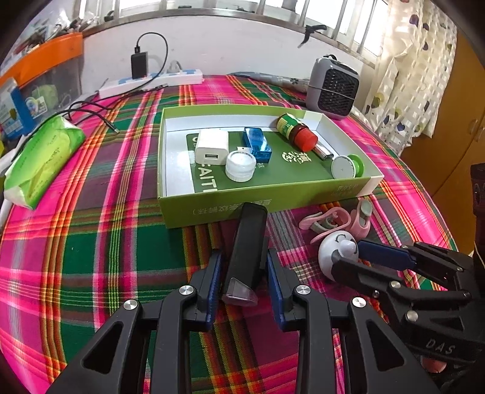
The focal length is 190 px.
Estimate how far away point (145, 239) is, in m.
0.13
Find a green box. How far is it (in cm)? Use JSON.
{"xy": [217, 208], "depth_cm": 13.1}
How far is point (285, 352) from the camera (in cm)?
9.3
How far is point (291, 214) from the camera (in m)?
0.16
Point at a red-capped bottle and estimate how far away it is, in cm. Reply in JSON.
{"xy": [297, 131], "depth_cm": 21.4}
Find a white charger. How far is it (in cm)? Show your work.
Pixel: (211, 147)
Edges: (195, 147), (228, 147)
Apparent size = 228 - 195 = 33 px
Actual size ~ 3.1 cm
Depth = focal length * actual size / apparent size = 190 * 3.1 / 33 = 17.8 cm
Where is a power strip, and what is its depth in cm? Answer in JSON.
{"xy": [181, 78], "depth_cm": 33.9}
